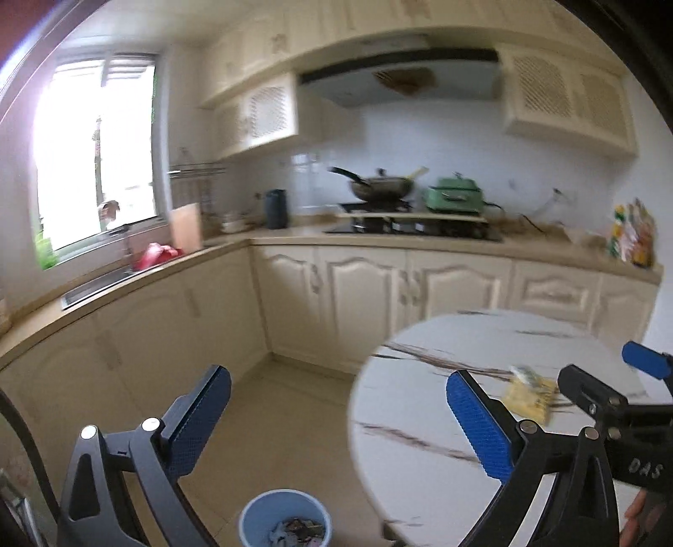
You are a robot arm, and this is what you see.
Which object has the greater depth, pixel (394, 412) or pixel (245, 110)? Pixel (245, 110).
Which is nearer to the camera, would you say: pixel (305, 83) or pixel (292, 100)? Pixel (305, 83).
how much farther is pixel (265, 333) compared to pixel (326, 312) 0.25 m.
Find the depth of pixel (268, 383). 1.34 m.
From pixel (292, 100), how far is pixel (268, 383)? 1.64 m.
